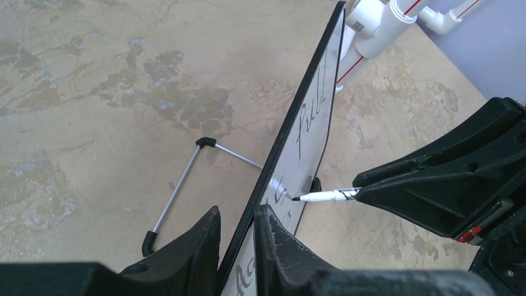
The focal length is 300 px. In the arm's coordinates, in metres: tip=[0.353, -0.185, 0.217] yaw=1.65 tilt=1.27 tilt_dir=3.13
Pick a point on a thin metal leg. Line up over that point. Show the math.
Thin metal leg: pixel (193, 158)
Going straight down, the gripper lands at: (241, 209)
Gap right in the image: about -0.011 m
Gap up in the image: about 0.112 m
Image right, in the arm's axes = (cos(yaw), sin(yaw)) = (cos(1.65), sin(1.65)) = (-0.079, 0.997)
Image up, in the arm's axes = (-sin(yaw), cos(yaw)) = (-0.997, -0.079)
Move = gap right * image right + gap up * image up = -0.011 * (-0.079, 0.997) + 0.112 * (-0.997, -0.079) = (-0.111, -0.020) m
Target = tip + move = (0.353, -0.185) + (-0.111, -0.020) = (0.242, -0.205) m
Distance to move = sqrt((-0.111)^2 + (-0.020)^2) = 0.113 m
Lined up already (within 0.02 m)? 0.113 >= 0.02, so no
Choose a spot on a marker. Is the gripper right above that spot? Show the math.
Marker: pixel (344, 194)
Going straight down, the gripper lands at: (241, 209)
Gap right in the image: about 0.103 m
Gap up in the image: about 0.036 m
Image right, in the arm's axes = (cos(yaw), sin(yaw)) = (cos(1.65), sin(1.65)) = (-0.079, 0.997)
Image up, in the arm's axes = (-sin(yaw), cos(yaw)) = (-0.997, -0.079)
Move = gap right * image right + gap up * image up = 0.103 * (-0.079, 0.997) + 0.036 * (-0.997, -0.079) = (-0.044, 0.100) m
Target = tip + move = (0.353, -0.185) + (-0.044, 0.100) = (0.309, -0.085) m
Distance to move = sqrt((-0.044)^2 + 0.100^2) = 0.109 m
Lined up (within 0.02 m)? 0.109 >= 0.02, so no
